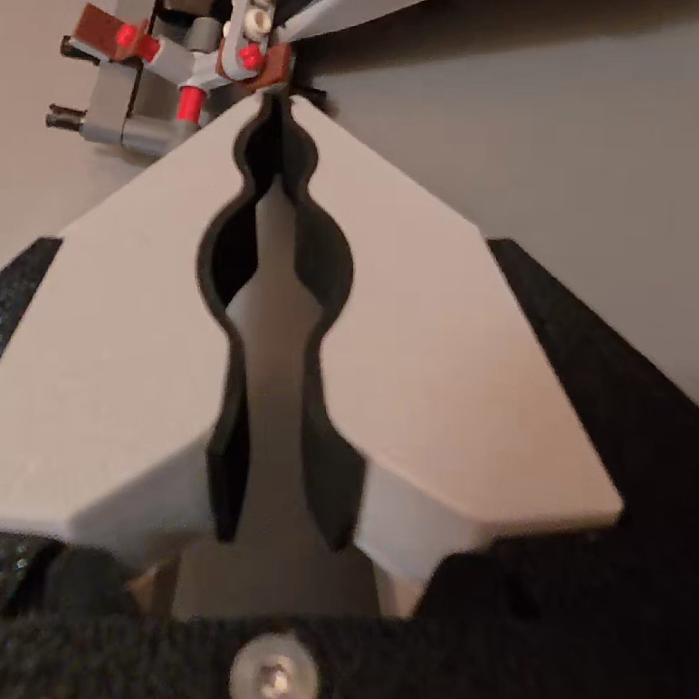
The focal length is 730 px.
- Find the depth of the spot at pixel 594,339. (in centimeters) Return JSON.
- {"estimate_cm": 8.7}
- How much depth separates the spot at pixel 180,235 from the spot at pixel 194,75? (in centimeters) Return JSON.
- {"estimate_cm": 4.3}
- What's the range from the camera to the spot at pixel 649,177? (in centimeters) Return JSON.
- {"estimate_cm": 15.7}
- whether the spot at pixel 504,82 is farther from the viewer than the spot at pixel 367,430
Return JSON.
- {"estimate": true}
